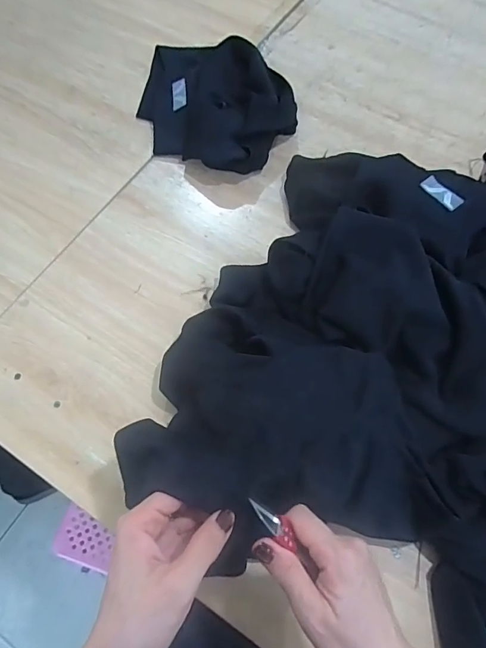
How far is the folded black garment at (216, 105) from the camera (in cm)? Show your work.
Opposite edges: (136, 114), (297, 114)
Physical size ≈ 25.8 cm
Size in pixels = 297 - 136 = 161 px
Focal length ≈ 420 px
Distance = focal length * physical size / size in pixels = 420 * 25.8 / 161 = 67.3 cm
